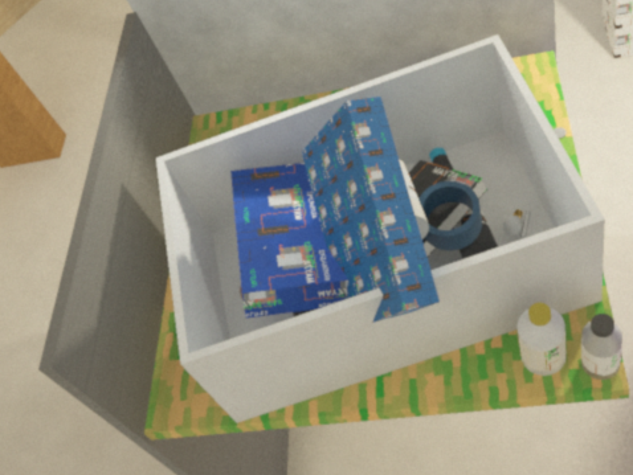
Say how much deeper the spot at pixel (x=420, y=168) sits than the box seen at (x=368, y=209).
approximately 12 in
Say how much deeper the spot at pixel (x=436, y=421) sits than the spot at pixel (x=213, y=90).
approximately 11 in
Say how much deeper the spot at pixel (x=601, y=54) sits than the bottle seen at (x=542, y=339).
approximately 55 in
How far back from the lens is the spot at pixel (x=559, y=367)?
approximately 45 in
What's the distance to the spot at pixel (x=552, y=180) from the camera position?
approximately 46 in
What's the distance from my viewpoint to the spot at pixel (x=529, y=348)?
approximately 43 in
